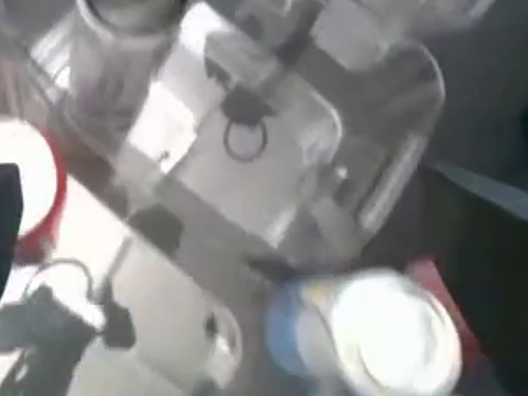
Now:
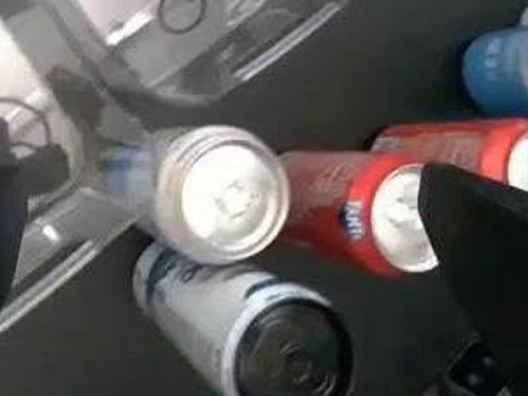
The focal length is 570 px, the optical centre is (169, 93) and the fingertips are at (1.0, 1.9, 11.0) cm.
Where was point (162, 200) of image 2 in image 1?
[348, 365]
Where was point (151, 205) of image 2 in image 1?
[341, 378]
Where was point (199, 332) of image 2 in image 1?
out of view
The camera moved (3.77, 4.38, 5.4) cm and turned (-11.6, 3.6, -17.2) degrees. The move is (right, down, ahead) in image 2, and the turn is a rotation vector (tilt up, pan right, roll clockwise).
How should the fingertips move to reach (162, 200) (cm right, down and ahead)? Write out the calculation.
In image 1: (348, 365)
Lens distortion: small
Corrected for the turn = (348, 365) rotated by (11.6, -3.6, 17.2) degrees = (234, 264)
Shift in x = 234 - 162 = 72 px
Pixels from centre = 234 - 169 = 65 px
Depth = (focal length * move right - pixels from centre * move ahead) / shift = (570 * 3.77 - 65 * 5.4) / 72 = (2148.9 - 351) / 72 = 1797.9 / 72 = 25.0 cm
Right of the camera = (x - centre x) * depth / focal length = (162 - 169) * 25.0 / 570 = -0.3 cm
Down from the camera = (y - centre y) * depth / focal length = (200 - 93) * 25.0 / 570 = 4.7 cm
From the fingertips = (right, down, depth) - fingertips = (-0.3, 4.7, 25.0) - (1.0, 1.9, 11.0) = (-1.3, 2.8, 14.0) cm
If I closed now, would that point be between the fingertips? no
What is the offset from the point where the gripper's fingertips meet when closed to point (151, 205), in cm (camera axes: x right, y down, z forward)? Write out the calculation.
In image 1: (341, 378)
Lens distortion: small
Corrected for the turn = (341, 378) rotated by (11.6, -3.6, 17.2) degrees = (224, 273)
Shift in x = 224 - 151 = 73 px
Pixels from centre = 224 - 169 = 55 px
Depth = (focal length * move right - pixels from centre * move ahead) / shift = (570 * 3.77 - 55 * 5.4) / 73 = (2148.9 - 297) / 73 = 1851.9 / 73 = 25.4 cm
Right of the camera = (x - centre x) * depth / focal length = (151 - 169) * 25.4 / 570 = -0.8 cm
Down from the camera = (y - centre y) * depth / focal length = (205 - 93) * 25.4 / 570 = 5.0 cm
From the fingertips = (right, down, depth) - fingertips = (-0.8, 5.0, 25.4) - (1.0, 1.9, 11.0) = (-1.8, 3.1, 14.4) cm
If I closed now, would that point be between the fingertips? no
